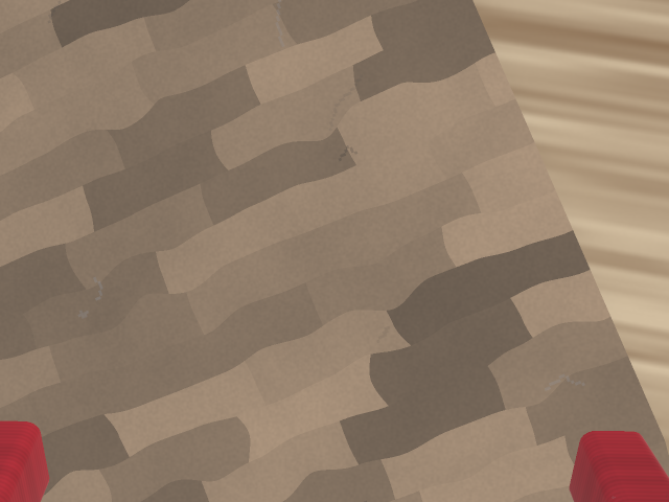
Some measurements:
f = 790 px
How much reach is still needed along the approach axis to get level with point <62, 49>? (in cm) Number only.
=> 7.7
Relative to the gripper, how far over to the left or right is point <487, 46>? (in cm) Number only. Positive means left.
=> -3.4
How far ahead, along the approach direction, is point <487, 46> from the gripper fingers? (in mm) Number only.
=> 72
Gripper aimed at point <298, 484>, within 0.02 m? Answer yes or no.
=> No
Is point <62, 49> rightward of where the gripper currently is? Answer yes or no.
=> No
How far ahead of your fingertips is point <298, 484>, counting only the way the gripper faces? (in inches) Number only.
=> 1.2
